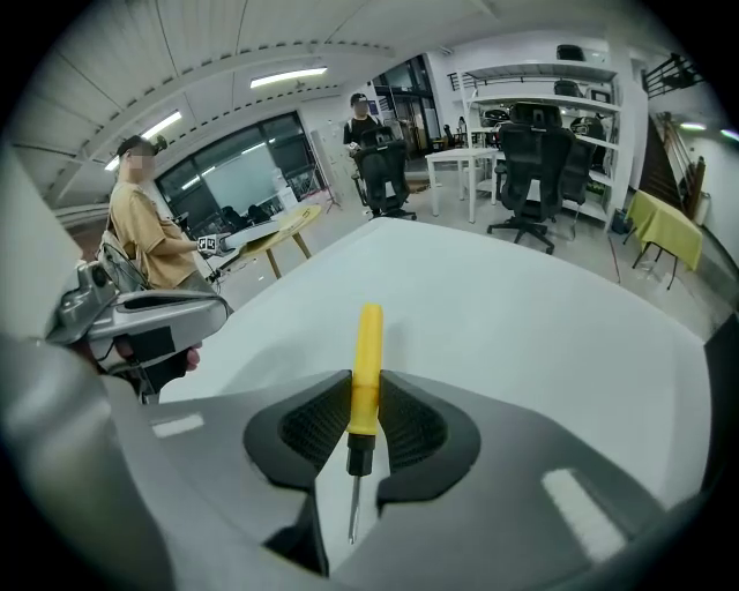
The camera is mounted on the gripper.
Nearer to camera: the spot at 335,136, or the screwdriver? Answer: screwdriver
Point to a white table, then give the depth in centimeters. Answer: 521,311, 14.2 cm
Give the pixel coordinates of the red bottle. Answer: no red bottle in view
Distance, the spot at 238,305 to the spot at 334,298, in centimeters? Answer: 254.1
